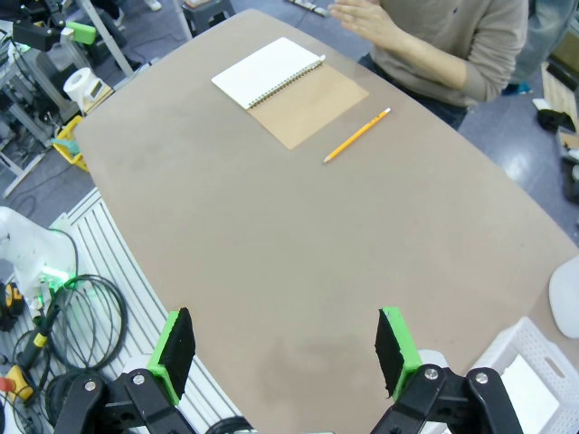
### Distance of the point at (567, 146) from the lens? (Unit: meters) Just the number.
1.416

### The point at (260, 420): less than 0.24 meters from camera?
Nope.

